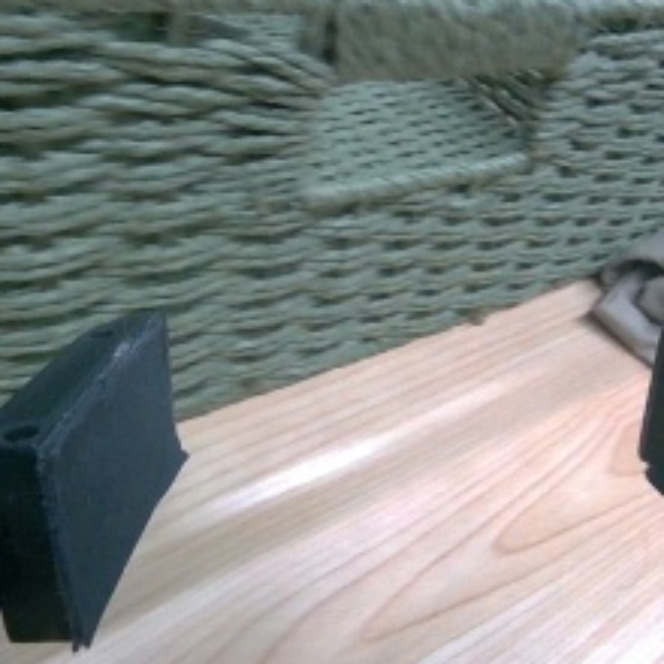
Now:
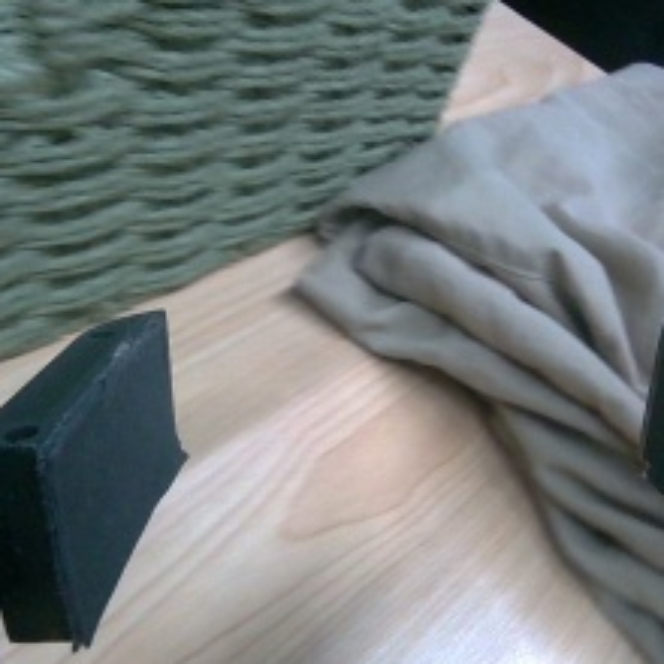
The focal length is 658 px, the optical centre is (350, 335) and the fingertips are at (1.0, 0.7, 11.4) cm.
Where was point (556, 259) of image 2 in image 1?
out of view
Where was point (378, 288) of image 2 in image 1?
[653, 319]
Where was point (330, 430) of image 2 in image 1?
[629, 411]
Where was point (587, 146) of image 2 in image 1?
out of view
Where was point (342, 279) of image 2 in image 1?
[628, 310]
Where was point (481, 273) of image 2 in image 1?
out of view
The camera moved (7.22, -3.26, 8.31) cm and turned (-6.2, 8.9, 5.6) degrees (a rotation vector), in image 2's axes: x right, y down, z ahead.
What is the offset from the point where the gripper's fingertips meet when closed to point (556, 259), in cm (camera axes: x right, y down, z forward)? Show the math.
Same point in image 1: out of view, so can't triangulate
Depth: about 19.5 cm
Right of the camera = (x - centre x) * depth / focal length = (556 - 350) * 19.5 / 658 = 6.1 cm
Down from the camera = (y - centre y) * depth / focal length = (259 - 335) * 19.5 / 658 = -2.3 cm
Offset = (right, down, depth) - fingertips = (6.1, -2.3, 19.5) - (1.0, 0.7, 11.4) = (5.1, -3.0, 8.1) cm
Would closing now pinch that exact spot? no
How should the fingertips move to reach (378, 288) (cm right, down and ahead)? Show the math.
Same point in image 1: (653, 319)
Lens distortion: small
Without the rotation = (653, 319) rotated by (6.2, -8.9, -5.6) degrees = (533, 227)
Parallax in x = 533 - 378 = 155 px
Pixels from centre = 533 - 350 = 183 px
Depth = (focal length * move right - pixels from centre * move ahead) / parallax = (658 * 7.22 - 183 * 8.31) / 155 = (4750.76 - 1520.73) / 155 = 3230.03 / 155 = 20.8 cm
Right of the camera = (x - centre x) * depth / focal length = (378 - 350) * 20.8 / 658 = 0.9 cm
Down from the camera = (y - centre y) * depth / focal length = (288 - 335) * 20.8 / 658 = -1.5 cm
Offset = (right, down, depth) - fingertips = (0.9, -1.5, 20.8) - (1.0, 0.7, 11.4) = (-0.1, -2.2, 9.4) cm
Would closing now pinch that exact spot? no
